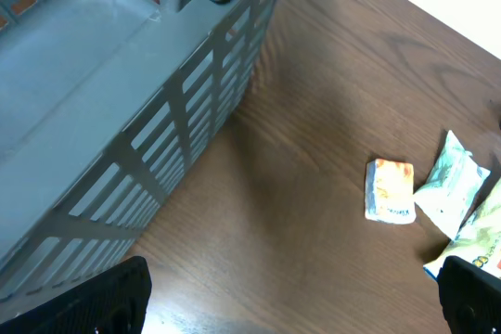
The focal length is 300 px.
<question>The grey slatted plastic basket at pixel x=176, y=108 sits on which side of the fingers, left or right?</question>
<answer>left</answer>
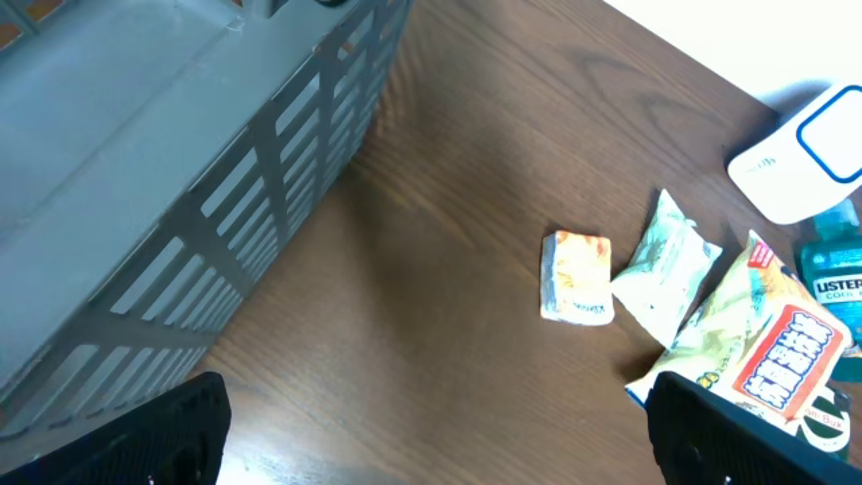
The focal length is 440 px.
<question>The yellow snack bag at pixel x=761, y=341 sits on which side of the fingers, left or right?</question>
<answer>right</answer>
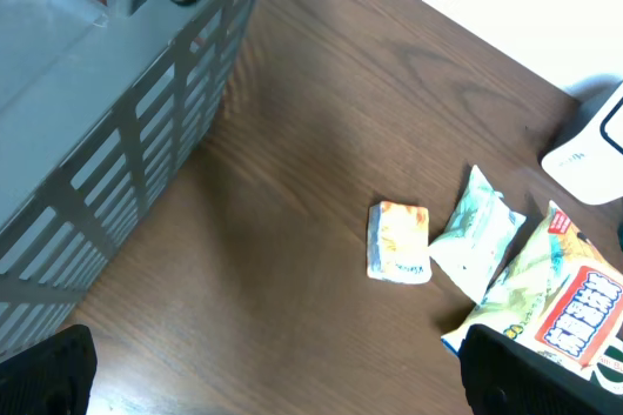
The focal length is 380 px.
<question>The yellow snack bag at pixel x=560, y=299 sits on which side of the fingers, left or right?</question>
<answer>right</answer>
